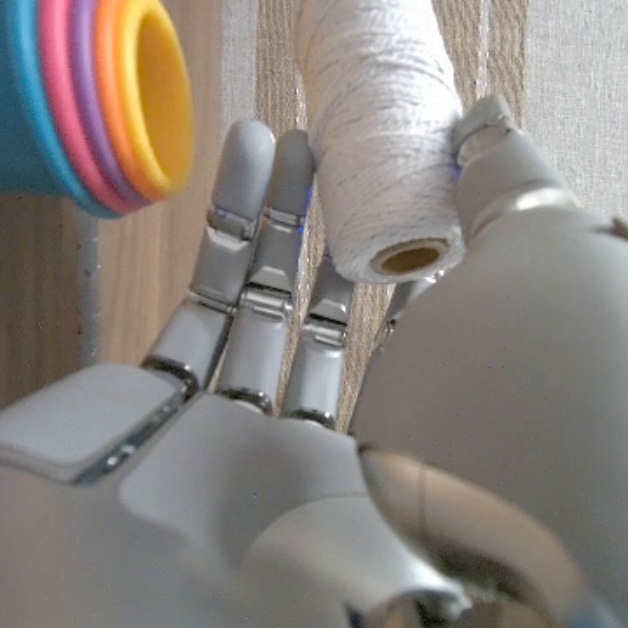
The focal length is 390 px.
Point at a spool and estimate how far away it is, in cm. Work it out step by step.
Location: (377, 121)
Edge pixels: (311, 147), (453, 127)
Size in the image = sqrt((453 - 311)^2 + (147 - 127)^2) = 143 px
Actual size: about 4.2 cm
Distance = focal length * actual size / size in the image = 390 * 4.2 / 143 = 11.5 cm
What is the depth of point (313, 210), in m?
0.435
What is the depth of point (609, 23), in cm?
46.1
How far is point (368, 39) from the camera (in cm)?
11.3
